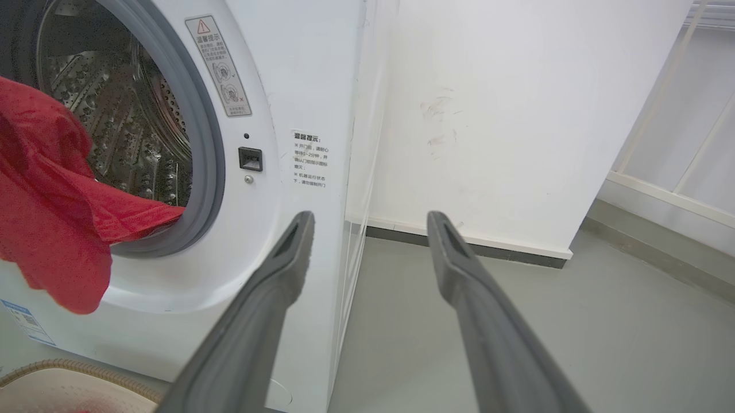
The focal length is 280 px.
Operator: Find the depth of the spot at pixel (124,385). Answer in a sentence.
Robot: The distance between the camera and the spot at pixel (124,385) comes out to 15 in.
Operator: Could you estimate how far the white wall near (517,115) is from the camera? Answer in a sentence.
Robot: Relative to the camera, the white wall near (517,115) sits at a depth of 30 in.
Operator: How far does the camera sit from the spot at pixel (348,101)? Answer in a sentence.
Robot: The depth of the spot at pixel (348,101) is 9 in.
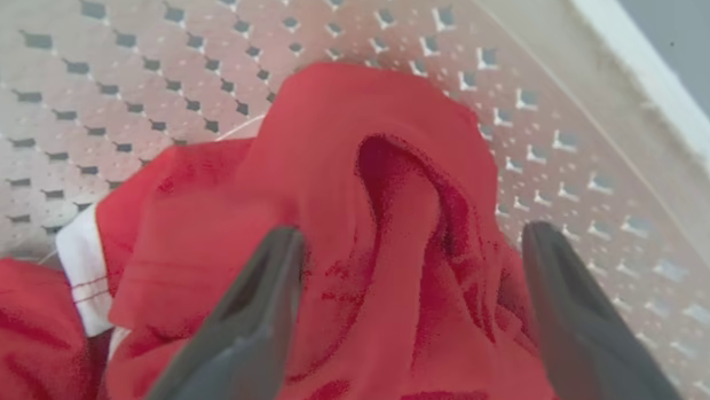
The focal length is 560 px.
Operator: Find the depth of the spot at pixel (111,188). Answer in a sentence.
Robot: The distance between the camera and the spot at pixel (111,188) comes out to 8 in.
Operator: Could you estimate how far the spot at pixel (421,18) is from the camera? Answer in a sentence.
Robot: Relative to the camera, the spot at pixel (421,18) sits at a depth of 6 in.
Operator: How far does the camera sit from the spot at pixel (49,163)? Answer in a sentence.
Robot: The depth of the spot at pixel (49,163) is 6 in.
